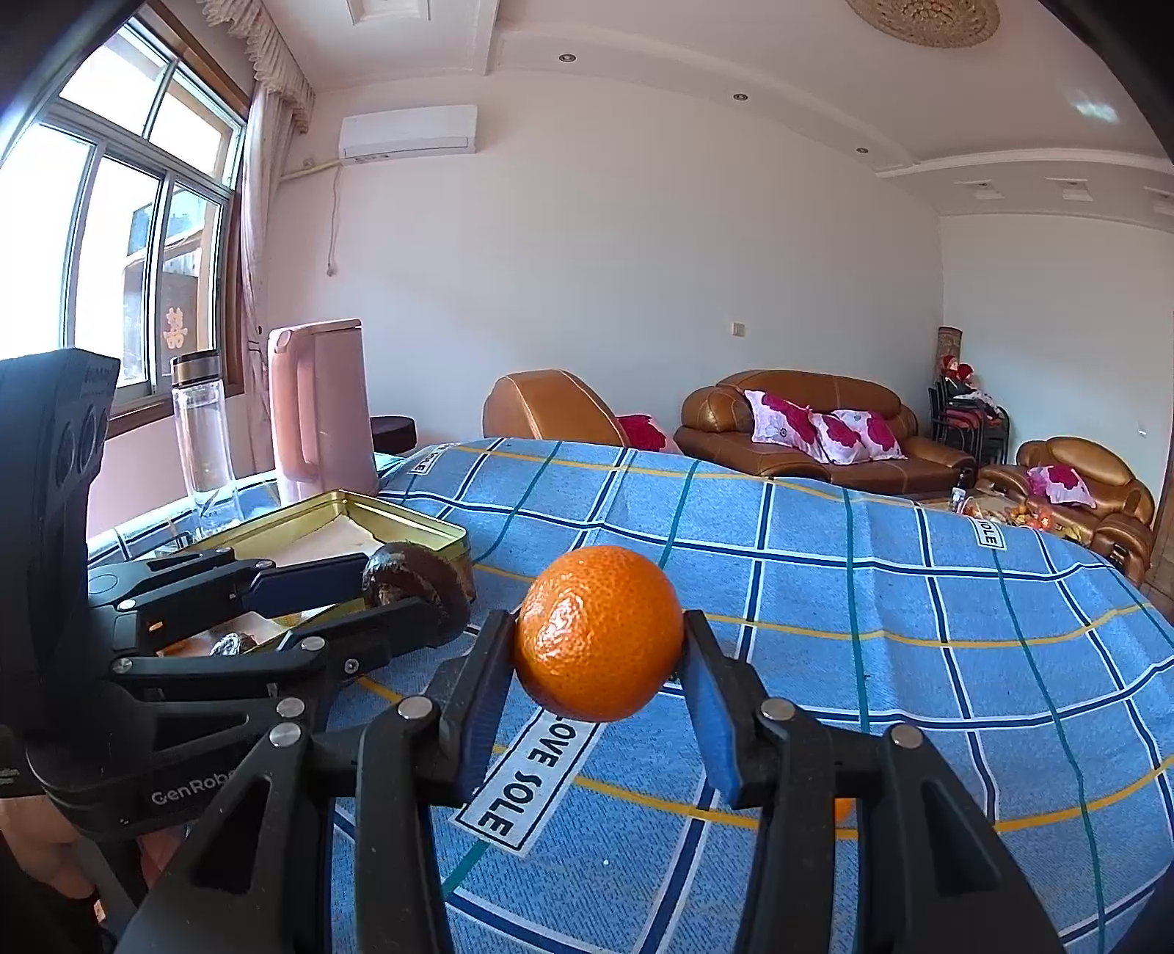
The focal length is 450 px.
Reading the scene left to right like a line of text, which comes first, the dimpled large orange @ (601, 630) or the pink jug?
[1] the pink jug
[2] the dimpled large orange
[1]
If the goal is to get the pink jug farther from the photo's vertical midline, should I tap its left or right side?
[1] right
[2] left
[1]
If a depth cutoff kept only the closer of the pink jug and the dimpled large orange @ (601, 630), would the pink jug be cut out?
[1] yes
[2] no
[1]
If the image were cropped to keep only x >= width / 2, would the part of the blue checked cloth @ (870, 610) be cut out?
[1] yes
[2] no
[2]
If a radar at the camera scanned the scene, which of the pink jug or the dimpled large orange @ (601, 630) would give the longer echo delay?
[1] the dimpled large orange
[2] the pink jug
[2]
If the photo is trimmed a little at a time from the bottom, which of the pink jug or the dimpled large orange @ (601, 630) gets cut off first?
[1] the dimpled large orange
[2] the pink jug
[1]
